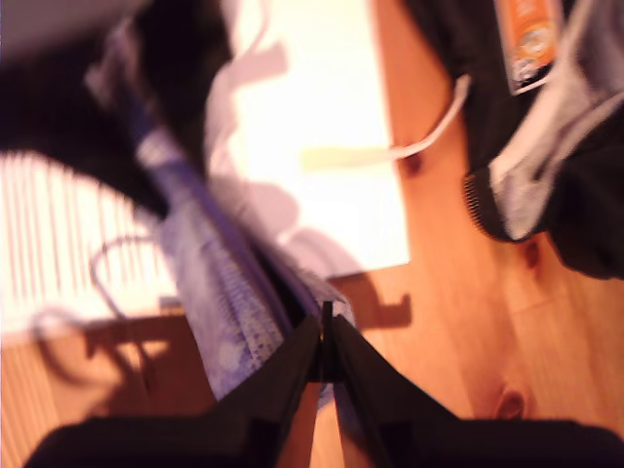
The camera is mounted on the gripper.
Query: Along the viewing direction, how far away is the spot at pixel [568, 334]?
(A) 19.1 inches
(B) 12.1 inches
Result: B
Query: I want to know how far the spot at pixel [345, 376] is from the camera.
(A) 2.0 inches
(B) 7.6 inches
(C) 3.9 inches
(D) 1.1 inches
Result: C
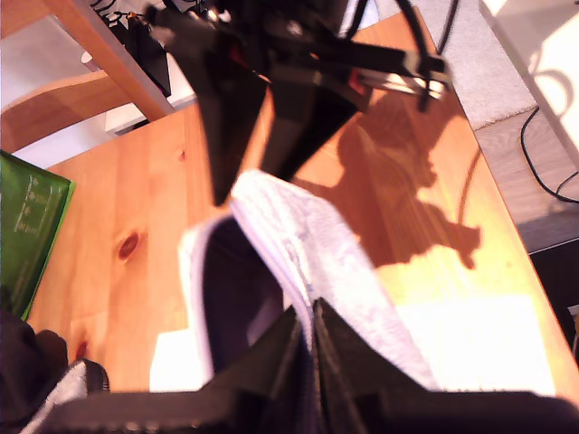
Query: Along the viewing direction, how far away is the spot at pixel [560, 122]?
(A) 18.7 inches
(B) 29.3 inches
(C) 11.9 inches
Result: C
Query: I want to know how far the spot at pixel [31, 103] is from the camera.
(A) 93.2 inches
(B) 45.4 inches
(C) 10.8 inches
(D) 22.2 inches
Result: D
